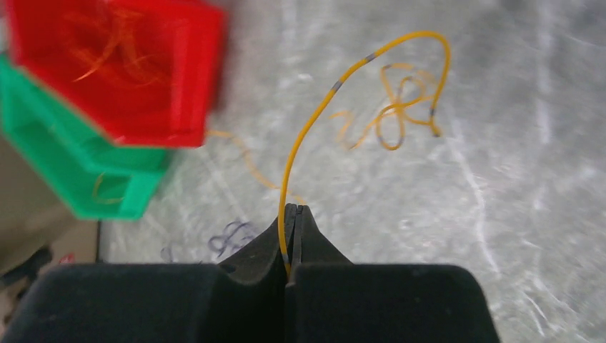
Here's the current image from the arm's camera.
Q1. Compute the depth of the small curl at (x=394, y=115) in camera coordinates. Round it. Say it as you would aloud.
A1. twenty-one centimetres

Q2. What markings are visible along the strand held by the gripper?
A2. Short dark bands

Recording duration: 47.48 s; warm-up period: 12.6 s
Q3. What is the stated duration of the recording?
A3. The stated recording duration is 47.48 s.

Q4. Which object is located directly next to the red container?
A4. A green container is directly next to the red container.

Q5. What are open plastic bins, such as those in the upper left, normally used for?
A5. They are normally used for storing or sorting small items.

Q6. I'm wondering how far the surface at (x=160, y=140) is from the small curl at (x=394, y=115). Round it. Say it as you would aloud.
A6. nineteen centimetres

